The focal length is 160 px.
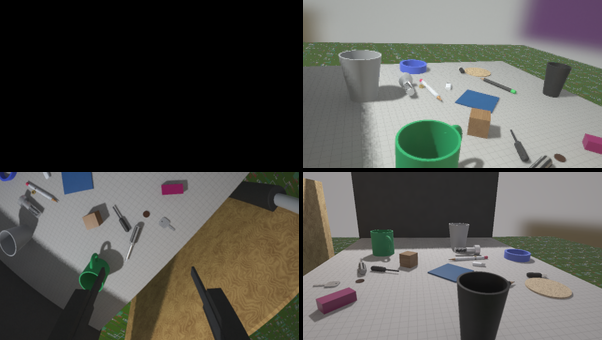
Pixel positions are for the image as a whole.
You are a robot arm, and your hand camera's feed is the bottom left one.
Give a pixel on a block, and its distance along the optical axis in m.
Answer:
(172, 189), 0.388 m

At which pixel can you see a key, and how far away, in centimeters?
(165, 223), 44.5 centimeters

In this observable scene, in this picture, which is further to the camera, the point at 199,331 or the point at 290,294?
the point at 199,331

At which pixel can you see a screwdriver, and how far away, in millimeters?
(122, 222), 436 millimeters

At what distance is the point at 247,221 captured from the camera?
492 mm

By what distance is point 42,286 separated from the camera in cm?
56.6

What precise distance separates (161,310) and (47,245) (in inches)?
19.46

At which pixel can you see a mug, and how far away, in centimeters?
[90, 277], 50.5 centimeters

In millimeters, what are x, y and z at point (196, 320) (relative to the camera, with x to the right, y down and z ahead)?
(135, 187, 439)

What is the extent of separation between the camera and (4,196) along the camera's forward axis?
1.321 ft

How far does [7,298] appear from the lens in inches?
17.93

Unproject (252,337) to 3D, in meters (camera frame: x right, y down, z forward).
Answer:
(1.512, 1.188, 1.874)

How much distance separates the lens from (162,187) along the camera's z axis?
38.7 cm

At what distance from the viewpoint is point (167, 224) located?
1.461 ft

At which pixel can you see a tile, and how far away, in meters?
(76, 176), 0.387 meters

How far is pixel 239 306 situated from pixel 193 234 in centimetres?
23.4

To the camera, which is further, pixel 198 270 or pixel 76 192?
pixel 198 270

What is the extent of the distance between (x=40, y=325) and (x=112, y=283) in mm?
343

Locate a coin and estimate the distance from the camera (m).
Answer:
(146, 214), 0.436 m

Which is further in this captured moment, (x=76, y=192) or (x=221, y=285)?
(x=221, y=285)

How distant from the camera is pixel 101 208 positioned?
1.416ft

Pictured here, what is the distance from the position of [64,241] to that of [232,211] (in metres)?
0.65

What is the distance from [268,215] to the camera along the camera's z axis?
41.0 centimetres
